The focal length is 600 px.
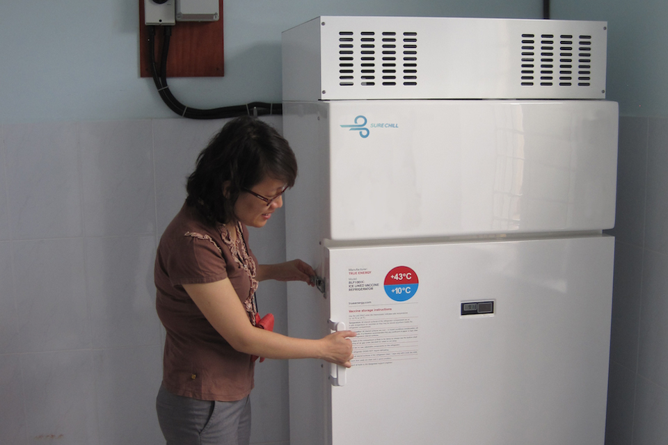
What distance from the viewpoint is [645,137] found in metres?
1.42

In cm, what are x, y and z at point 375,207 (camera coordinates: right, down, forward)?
(8, -3, 121)

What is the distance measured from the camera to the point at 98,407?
6.03ft

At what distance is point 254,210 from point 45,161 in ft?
2.87

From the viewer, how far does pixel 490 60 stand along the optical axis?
1.29 m

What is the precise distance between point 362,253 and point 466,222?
0.76 feet

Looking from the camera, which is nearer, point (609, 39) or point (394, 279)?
point (394, 279)

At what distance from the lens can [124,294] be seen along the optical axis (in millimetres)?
1800

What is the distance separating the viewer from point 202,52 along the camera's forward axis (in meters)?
1.74

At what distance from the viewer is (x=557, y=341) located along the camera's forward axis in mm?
1353

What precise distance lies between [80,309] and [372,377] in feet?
3.23

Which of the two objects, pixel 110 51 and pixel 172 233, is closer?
pixel 172 233

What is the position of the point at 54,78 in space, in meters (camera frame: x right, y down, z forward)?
(-0.79, -0.41, 1.69)

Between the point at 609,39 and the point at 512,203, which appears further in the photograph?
the point at 609,39

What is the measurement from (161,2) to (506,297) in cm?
121

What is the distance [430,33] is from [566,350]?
30.3 inches

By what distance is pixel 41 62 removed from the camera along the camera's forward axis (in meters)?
1.68

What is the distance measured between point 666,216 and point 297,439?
115 cm

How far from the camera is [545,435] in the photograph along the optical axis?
1388 mm

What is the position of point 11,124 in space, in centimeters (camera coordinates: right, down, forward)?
(-91, -28, 169)

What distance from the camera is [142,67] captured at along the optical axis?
1.72 meters
